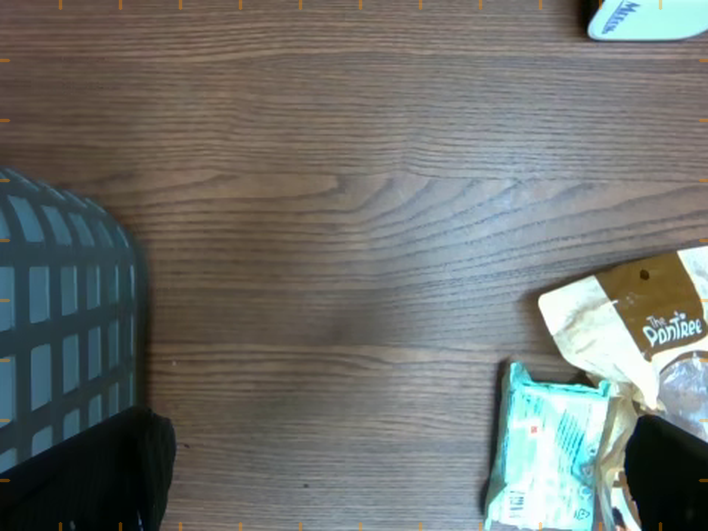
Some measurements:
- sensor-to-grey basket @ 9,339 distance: 19.5 cm
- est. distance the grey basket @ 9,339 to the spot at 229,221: 17.4 cm
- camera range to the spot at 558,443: 31.7 cm
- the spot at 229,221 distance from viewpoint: 35.2 cm
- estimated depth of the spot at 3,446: 19.1 cm
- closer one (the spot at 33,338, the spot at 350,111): the spot at 33,338
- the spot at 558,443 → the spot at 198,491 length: 26.0 cm
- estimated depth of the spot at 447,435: 34.7 cm
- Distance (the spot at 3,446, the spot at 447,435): 26.1 cm
